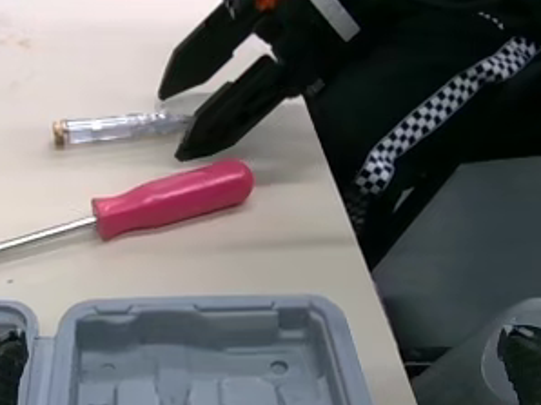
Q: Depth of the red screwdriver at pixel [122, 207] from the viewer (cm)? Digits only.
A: 35.5
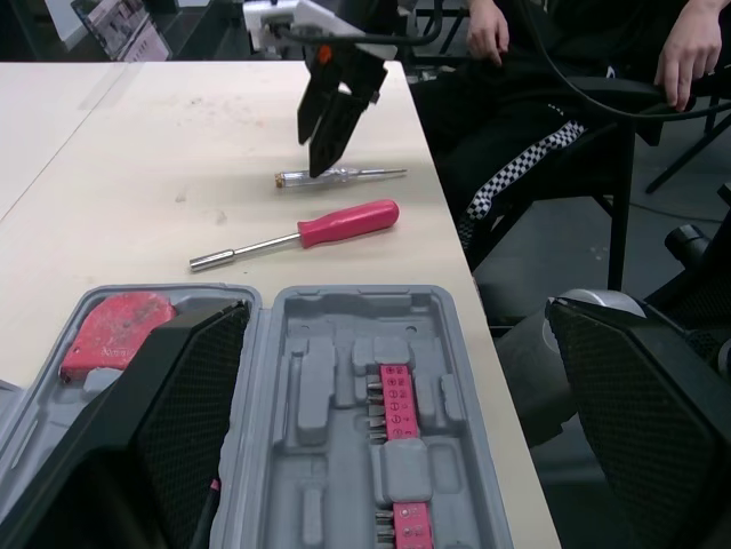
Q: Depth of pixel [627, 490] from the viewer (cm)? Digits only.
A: 7.3
